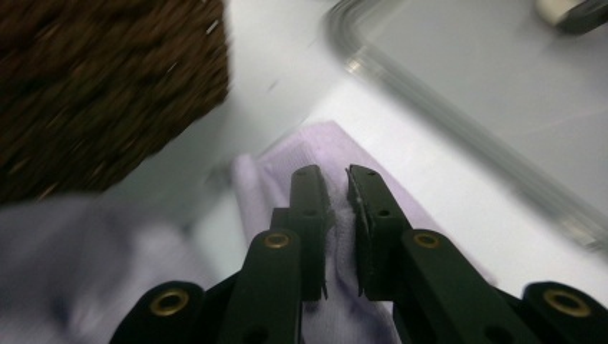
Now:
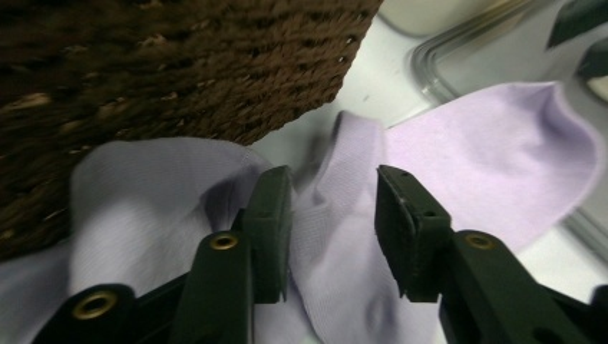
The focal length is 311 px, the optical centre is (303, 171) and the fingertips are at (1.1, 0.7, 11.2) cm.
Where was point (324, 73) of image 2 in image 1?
[193, 76]
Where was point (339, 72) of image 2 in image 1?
[218, 66]
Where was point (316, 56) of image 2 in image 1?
[158, 63]
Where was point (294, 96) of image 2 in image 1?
[157, 114]
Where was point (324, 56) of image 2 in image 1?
[173, 59]
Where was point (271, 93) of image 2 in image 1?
[116, 122]
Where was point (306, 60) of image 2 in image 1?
[145, 73]
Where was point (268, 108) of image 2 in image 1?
[120, 138]
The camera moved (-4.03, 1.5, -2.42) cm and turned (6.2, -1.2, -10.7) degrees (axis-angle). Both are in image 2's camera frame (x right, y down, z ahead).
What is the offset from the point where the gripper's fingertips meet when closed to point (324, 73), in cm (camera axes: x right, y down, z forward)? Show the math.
Match in image 1: (193, 76)
Lens distortion: small
Corrected for the turn = (193, 76) rotated by (-6.2, 1.2, 10.7) degrees = (219, 95)
Shift in x = 219 - 324 = -105 px
Pixels from centre = 219 - 303 = -84 px
Depth = (focal length · move right - pixels from centre · move ahead) / shift = (311 · (-4.03) - (-84) · (-2.42)) / (-105) = (-1253.33 - 203.28) / (-105) = -1456.61 / (-105) = 13.9 cm
Right of the camera = (x - centre x) · depth / focal length = (324 - 303) · 13.9 / 311 = 0.9 cm
Down from the camera = (y - centre y) · depth / focal length = (73 - 171) · 13.9 / 311 = -4.4 cm
From the fingertips = (right, down, depth) - fingertips = (0.9, -4.4, 13.9) - (1.1, 0.7, 11.2) = (-0.2, -5.1, 2.7) cm
Between the fingers? no
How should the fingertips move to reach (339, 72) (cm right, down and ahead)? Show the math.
Match in image 1: (218, 66)
Lens distortion: small
Corrected for the turn = (218, 66) rotated by (-6.2, 1.2, 10.7) degrees = (245, 90)
Shift in x = 245 - 339 = -94 px
Pixels from centre = 245 - 303 = -58 px
Depth = (focal length · move right - pixels from centre · move ahead) / shift = (311 · (-4.03) - (-58) · (-2.42)) / (-94) = (-1253.33 - 140.36) / (-94) = -1393.69 / (-94) = 14.8 cm
Right of the camera = (x - centre x) · depth / focal length = (339 - 303) · 14.8 / 311 = 1.7 cm
Down from the camera = (y - centre y) · depth / focal length = (72 - 171) · 14.8 / 311 = -4.7 cm
From the fingertips = (right, down, depth) - fingertips = (1.7, -4.7, 14.8) - (1.1, 0.7, 11.2) = (0.6, -5.4, 3.6) cm
Between the fingers? no
